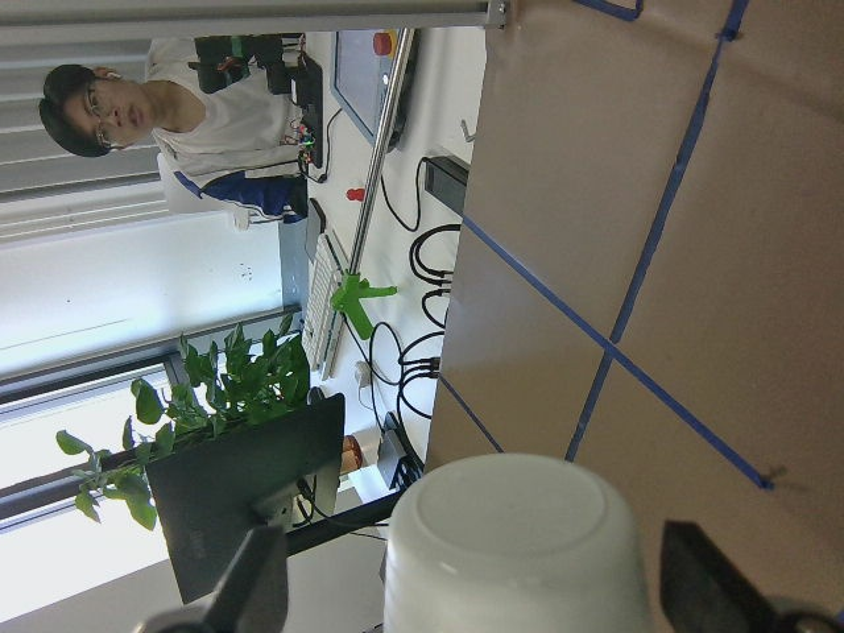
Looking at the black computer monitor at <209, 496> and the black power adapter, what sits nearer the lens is the black power adapter.
